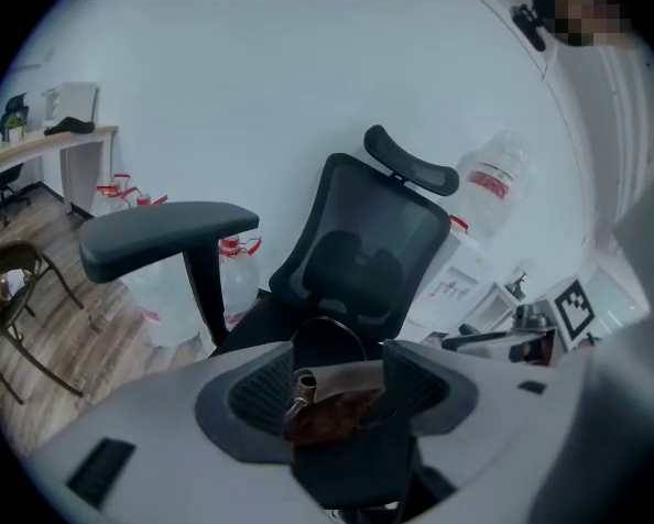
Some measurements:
[request] Need to know the nearer one: the spot at (389, 357) or the spot at (405, 282). Tell me briefly.
[reply] It looks like the spot at (389, 357) is nearer.
[request] distance from camera to the spot at (239, 253)? Report lengths in cm. Tell me briefly.
[reply] I'd say 52.4cm.
[request] What is the distance between the camera and the spot at (252, 302)? Report lengths in cm. Tell me briefly.
[reply] About 58.6cm.
[request] Determine whether the spot at (409, 178) is located at a distance greater than 30cm from the camera. Yes or no?
[reply] Yes.
[request] Where along the depth axis is the spot at (392, 231), counting from the camera? Report lengths in cm. Tell me briefly.
[reply] About 53.5cm.
[request] What's the camera depth reading for the spot at (279, 110)? Report lengths in cm. Tell me briefly.
[reply] 46.4cm.
